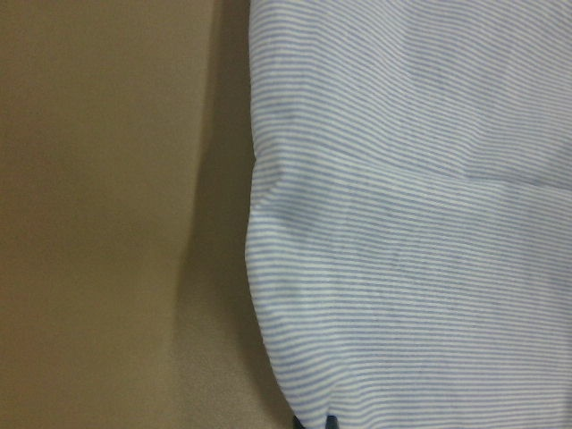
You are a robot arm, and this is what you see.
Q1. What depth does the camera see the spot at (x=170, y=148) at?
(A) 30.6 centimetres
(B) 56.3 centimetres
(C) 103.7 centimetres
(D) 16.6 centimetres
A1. D

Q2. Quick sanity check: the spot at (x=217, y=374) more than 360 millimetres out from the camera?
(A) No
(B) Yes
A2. A

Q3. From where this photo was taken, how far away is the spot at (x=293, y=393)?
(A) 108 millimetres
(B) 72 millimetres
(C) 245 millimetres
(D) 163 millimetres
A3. D

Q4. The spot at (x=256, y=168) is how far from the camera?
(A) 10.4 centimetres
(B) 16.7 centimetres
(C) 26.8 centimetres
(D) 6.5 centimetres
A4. B

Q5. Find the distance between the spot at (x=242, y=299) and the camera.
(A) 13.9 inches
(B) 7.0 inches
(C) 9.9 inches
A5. B

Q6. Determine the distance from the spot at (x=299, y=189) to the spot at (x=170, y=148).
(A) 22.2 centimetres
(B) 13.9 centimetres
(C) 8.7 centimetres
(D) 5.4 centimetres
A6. D

